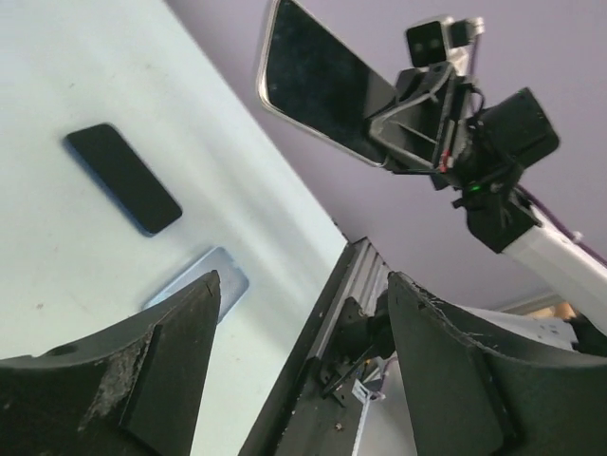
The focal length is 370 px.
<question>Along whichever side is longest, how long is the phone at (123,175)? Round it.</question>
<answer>I make the phone at (123,175) about 0.14 metres.</answer>
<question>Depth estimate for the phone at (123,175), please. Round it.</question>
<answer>0.44 metres or so.</answer>
